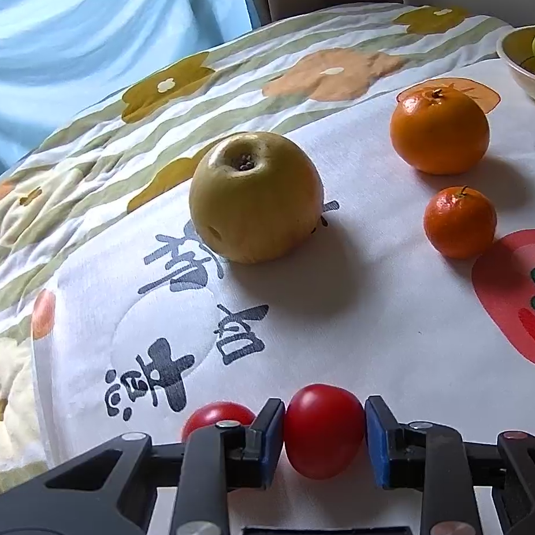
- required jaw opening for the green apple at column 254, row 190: 6.9 centimetres.
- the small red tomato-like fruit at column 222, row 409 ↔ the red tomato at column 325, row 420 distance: 4.1 centimetres.
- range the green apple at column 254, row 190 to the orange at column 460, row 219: 9.8 centimetres.
